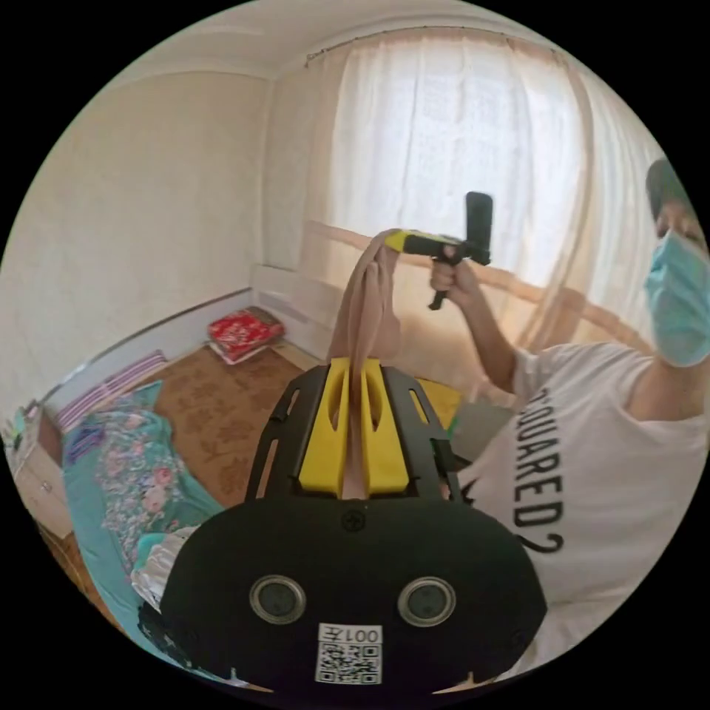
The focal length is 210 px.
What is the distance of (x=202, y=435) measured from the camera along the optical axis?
4.536 ft

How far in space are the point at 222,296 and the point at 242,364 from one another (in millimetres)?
1087

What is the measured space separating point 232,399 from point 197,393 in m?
0.441

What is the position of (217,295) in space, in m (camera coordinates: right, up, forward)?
(-1.881, 0.886, 2.340)

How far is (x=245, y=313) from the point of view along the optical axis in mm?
2614

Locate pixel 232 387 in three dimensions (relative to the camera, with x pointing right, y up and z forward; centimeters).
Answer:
(-125.4, -26.3, 185.2)

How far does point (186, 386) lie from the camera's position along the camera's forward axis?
1.771 meters

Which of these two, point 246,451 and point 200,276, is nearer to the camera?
point 246,451

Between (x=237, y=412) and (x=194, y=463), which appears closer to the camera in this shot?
(x=194, y=463)

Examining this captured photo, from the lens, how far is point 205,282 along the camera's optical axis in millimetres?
2115

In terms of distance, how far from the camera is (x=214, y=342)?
2.273 metres

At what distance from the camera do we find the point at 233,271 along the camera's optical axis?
235.6cm

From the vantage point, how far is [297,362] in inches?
89.17

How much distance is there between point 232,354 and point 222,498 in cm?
149.9

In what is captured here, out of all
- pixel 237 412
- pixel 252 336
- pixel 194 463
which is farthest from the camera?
pixel 252 336

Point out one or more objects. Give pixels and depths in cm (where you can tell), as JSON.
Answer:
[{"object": "teal floral sheet", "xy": [126, 472]}, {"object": "red cushion", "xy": [239, 333], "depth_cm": 227.7}, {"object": "beige t-shirt", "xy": [367, 311]}]

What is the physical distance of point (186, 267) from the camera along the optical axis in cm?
179.4

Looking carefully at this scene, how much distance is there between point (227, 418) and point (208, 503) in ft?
2.497
